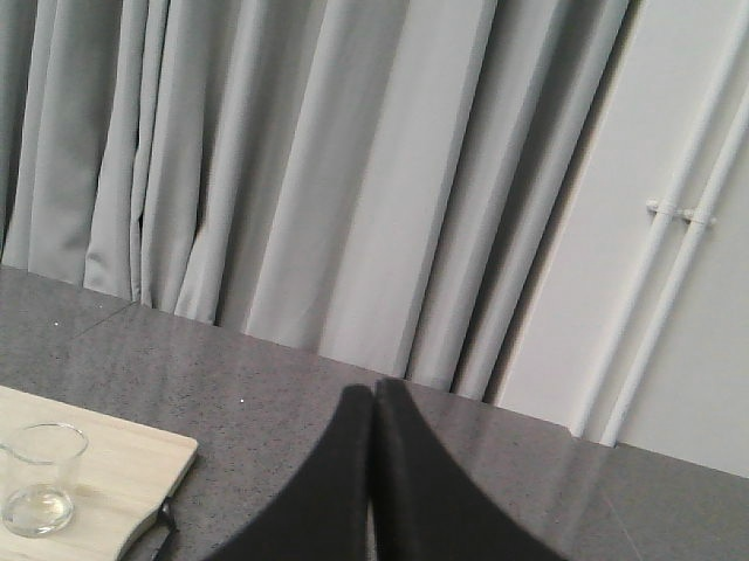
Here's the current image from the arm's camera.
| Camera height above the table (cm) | 33.9 |
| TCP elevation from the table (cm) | 28.3 |
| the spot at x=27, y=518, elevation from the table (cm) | 1.8 |
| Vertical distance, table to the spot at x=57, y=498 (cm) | 2.0 |
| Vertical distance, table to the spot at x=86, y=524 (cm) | 1.8 |
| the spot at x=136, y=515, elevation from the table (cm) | 1.9 |
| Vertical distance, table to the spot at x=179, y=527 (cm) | 0.0 |
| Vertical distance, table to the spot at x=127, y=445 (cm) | 1.8 |
